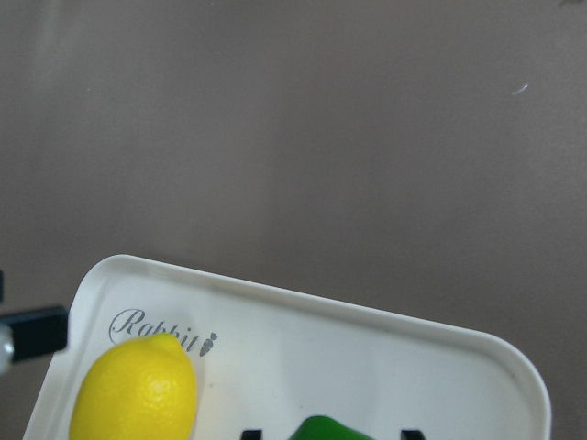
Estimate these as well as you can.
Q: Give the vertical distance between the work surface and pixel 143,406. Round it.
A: It's 6 centimeters up.
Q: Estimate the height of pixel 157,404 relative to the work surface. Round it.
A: Its height is 5 centimeters.
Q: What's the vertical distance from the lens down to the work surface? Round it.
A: It's 26 centimeters up.
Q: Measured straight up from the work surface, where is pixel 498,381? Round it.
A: It's 0 centimeters up.
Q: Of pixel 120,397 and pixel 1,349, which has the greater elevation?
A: Pixel 1,349 is higher.
